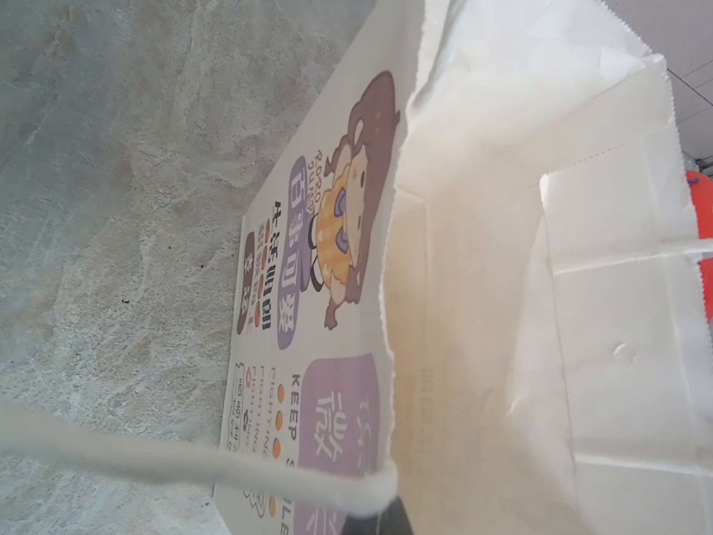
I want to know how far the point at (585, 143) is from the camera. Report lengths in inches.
That's 8in.
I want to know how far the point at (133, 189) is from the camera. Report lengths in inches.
That's 13in.
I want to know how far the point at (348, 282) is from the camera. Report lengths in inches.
That's 4in.
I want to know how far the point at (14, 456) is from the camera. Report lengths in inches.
That's 10in.
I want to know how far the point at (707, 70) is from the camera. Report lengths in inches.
That's 24in.
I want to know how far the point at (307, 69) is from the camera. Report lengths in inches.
That's 16in.
